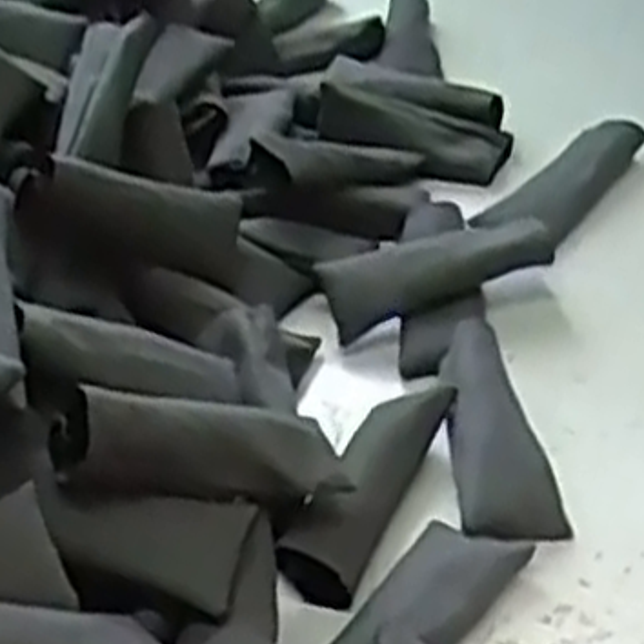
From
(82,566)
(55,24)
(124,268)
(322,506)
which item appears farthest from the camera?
(55,24)

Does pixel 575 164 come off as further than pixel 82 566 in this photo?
Yes

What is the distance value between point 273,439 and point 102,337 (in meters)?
0.076

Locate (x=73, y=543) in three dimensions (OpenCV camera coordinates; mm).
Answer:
(-82, 73, 444)

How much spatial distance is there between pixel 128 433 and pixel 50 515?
3.6 centimetres

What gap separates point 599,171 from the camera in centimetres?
69.3

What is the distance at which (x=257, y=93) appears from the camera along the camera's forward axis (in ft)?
2.468

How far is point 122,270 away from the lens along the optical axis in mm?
586

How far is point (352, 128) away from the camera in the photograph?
743 millimetres

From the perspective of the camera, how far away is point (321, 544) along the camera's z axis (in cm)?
48.4

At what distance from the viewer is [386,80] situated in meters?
0.749

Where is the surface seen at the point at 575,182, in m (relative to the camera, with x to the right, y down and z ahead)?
(0.129, -0.070, 0.681)

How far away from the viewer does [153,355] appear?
50.9cm

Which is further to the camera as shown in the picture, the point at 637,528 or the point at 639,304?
the point at 639,304

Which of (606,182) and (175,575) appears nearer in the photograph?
(175,575)

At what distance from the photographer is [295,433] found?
48.3cm

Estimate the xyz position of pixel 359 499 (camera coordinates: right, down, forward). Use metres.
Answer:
(0.014, 0.065, 0.494)

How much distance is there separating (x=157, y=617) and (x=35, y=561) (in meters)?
0.052

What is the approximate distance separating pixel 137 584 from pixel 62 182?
18.5 cm

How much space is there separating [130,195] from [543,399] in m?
0.192

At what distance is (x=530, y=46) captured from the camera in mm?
1075

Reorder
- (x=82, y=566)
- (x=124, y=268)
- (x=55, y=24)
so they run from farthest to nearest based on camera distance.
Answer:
(x=55, y=24)
(x=124, y=268)
(x=82, y=566)

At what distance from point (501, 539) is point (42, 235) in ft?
0.752
